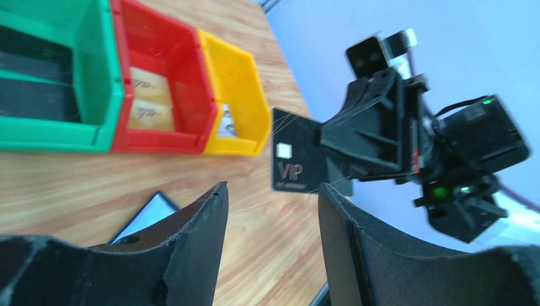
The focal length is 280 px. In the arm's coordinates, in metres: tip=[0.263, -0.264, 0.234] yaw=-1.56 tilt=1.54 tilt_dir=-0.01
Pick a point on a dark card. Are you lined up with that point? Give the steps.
Dark card: pixel (304, 168)
Spot straight below the gripper: (113, 265)
Gap right in the image: about 0.033 m
Gap up in the image: about 0.030 m
Image right, in the arm's axes = (cos(yaw), sin(yaw)) = (cos(-1.56), sin(-1.56)) = (0.011, -1.000)
Image up, in the arm's axes = (-sin(yaw), cos(yaw)) = (1.000, 0.011)
Move = gap right * image right + gap up * image up = 0.033 * (0.011, -1.000) + 0.030 * (1.000, 0.011) = (0.030, -0.033) m
New position = tip + move = (0.263, -0.264) + (0.030, -0.033) = (0.293, -0.297) m
Length of the move = sqrt(0.030^2 + (-0.033)^2) = 0.045 m
Lined up (within 0.02 m)? 0.045 >= 0.02, so no
